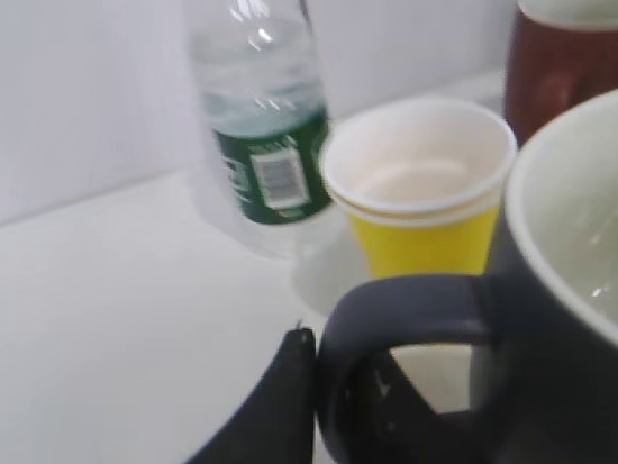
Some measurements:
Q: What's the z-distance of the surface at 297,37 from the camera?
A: 0.245 meters
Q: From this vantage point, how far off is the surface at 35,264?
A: 0.342 meters
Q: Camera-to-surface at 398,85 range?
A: 0.411 meters
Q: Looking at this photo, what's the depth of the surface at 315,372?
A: 0.099 meters
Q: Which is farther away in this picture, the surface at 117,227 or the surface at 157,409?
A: The surface at 117,227
